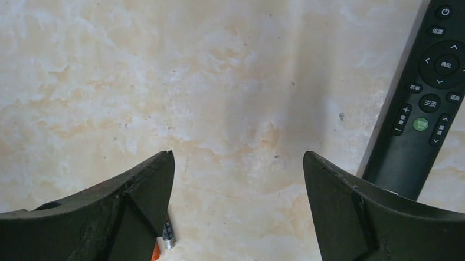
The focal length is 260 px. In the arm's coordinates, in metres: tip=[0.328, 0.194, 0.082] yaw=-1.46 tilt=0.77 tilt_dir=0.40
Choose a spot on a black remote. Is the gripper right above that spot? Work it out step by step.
Black remote: at (456, 28)
Where the gripper would land: (259, 136)
Gap right in the image: about 0.125 m
Gap up in the image: about 0.078 m
Image right, in the arm's axes = (cos(yaw), sin(yaw)) = (cos(-1.46), sin(-1.46)) = (0.111, -0.994)
Image up, in the arm's axes = (-sin(yaw), cos(yaw)) = (0.994, 0.111)
Move = gap right * image right + gap up * image up = 0.125 * (0.111, -0.994) + 0.078 * (0.994, 0.111) = (0.091, -0.116) m
New position = tip + move = (0.328, 0.194) + (0.091, -0.116) = (0.419, 0.078) m
Distance to move = sqrt(0.091^2 + (-0.116)^2) = 0.147 m
Lined up (within 0.02 m)? 0.147 >= 0.02, so no
